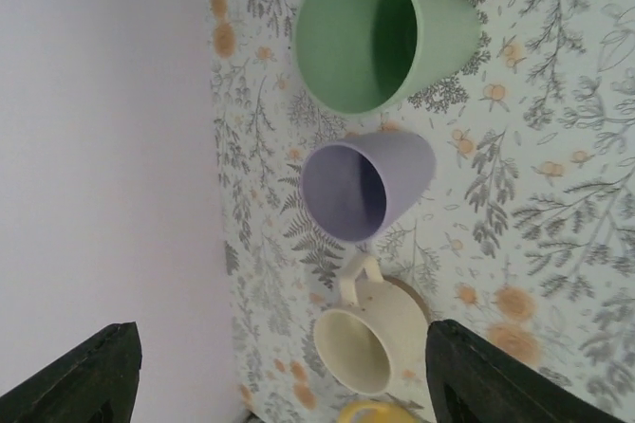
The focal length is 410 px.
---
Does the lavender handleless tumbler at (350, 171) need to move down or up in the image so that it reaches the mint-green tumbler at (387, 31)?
up
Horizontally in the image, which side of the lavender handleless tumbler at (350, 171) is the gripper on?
left
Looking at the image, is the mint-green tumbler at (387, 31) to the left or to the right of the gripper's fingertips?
right
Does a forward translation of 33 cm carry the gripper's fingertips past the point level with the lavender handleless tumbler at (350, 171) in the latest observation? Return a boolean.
true
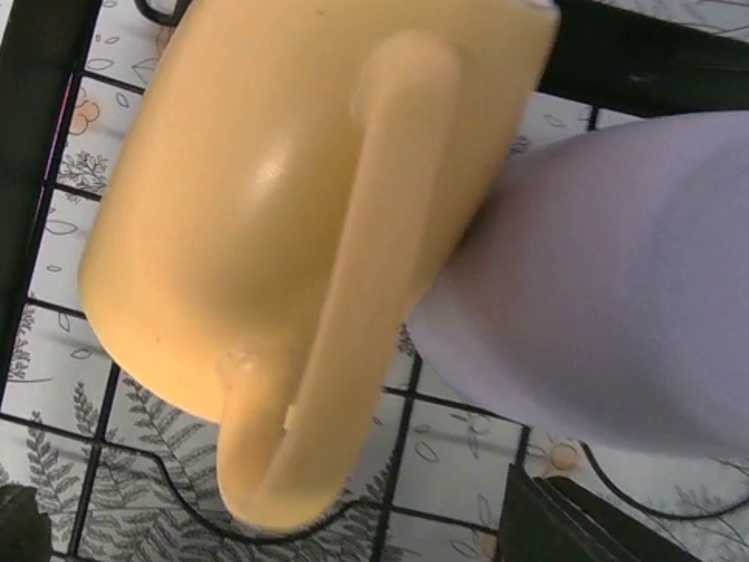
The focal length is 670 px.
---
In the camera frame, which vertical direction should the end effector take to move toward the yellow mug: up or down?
up
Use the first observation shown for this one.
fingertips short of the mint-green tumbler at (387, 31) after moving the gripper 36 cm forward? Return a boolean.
false
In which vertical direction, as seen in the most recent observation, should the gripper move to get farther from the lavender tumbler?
down
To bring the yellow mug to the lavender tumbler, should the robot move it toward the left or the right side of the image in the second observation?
right
